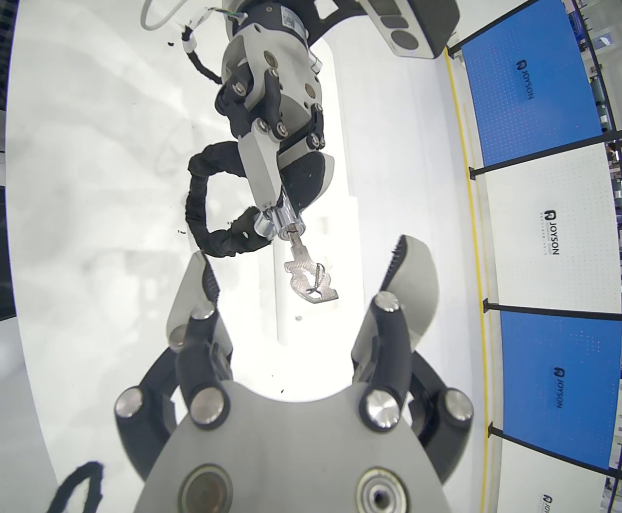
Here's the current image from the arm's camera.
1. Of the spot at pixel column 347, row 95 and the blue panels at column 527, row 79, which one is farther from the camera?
blue panels at column 527, row 79
